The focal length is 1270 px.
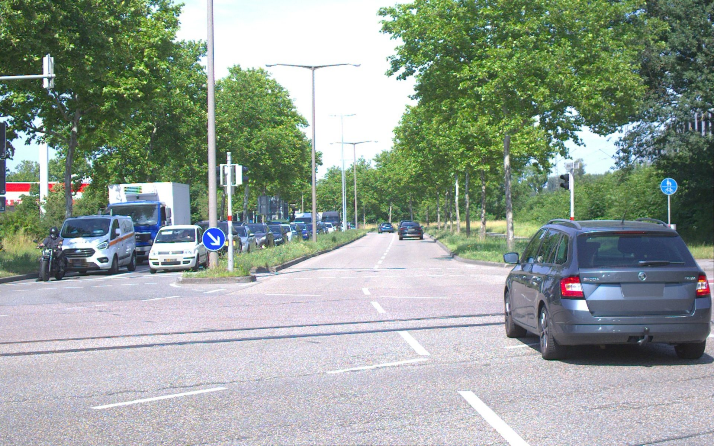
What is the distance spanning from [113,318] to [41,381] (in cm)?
802

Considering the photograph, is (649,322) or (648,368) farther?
(648,368)

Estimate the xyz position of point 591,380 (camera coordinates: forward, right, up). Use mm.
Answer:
(11790, 2191, -1484)

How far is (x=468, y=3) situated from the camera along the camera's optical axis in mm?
47320

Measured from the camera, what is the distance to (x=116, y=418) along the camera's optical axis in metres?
9.69

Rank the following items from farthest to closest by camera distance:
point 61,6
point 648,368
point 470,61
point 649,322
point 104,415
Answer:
point 470,61 > point 61,6 > point 648,368 > point 649,322 > point 104,415

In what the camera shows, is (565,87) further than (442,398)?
Yes

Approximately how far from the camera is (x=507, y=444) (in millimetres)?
8410

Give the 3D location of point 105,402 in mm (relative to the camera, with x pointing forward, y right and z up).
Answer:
(10388, -2035, -1492)

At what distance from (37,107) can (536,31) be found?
19970 mm

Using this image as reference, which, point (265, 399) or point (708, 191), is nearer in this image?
point (265, 399)

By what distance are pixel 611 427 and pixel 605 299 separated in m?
2.98

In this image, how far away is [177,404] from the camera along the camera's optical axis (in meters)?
10.3

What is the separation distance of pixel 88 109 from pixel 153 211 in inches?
204

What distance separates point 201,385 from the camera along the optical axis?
37.6 feet

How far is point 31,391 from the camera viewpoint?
36.4 feet

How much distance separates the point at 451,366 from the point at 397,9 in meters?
37.1

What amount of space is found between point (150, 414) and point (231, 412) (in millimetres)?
622

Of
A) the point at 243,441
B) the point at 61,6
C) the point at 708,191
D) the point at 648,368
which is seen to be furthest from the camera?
the point at 708,191

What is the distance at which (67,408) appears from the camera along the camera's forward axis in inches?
398

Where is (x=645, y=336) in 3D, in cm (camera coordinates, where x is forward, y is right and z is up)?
(1194, 273, -110)

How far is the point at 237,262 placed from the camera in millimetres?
38841

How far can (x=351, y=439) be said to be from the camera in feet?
28.4
